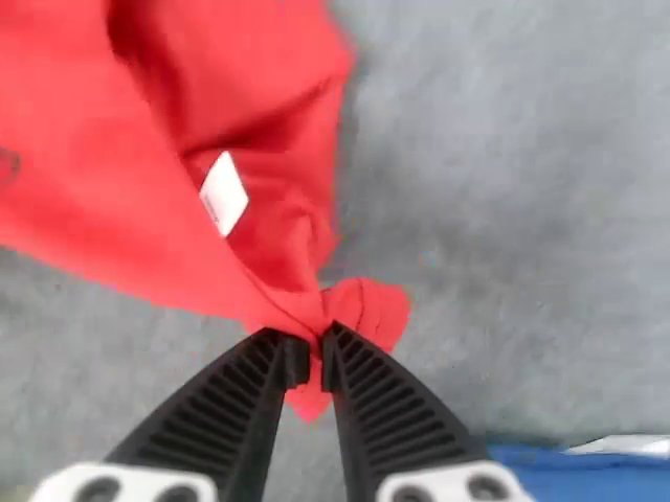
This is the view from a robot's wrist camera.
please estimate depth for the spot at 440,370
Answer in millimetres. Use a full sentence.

The range from the camera to the spot at 440,370 is 270 millimeters.

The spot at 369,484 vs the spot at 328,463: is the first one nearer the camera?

Yes.

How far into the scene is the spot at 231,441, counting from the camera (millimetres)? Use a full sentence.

Seen from the camera, the spot at 231,441 lies at a depth of 87 millimeters.

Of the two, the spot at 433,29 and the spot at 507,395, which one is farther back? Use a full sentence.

Between the spot at 433,29 and the spot at 507,395, the object deeper in the scene is the spot at 507,395.

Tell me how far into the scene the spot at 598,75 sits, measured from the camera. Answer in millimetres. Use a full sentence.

Measured from the camera, the spot at 598,75 is 247 millimeters away.

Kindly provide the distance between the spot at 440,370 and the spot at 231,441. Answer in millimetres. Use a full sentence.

The spot at 231,441 lies at a distance from the spot at 440,370 of about 201 millimeters.

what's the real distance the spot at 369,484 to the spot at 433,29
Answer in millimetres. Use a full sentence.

The straight-line distance between the spot at 369,484 and the spot at 433,29 is 218 millimeters.

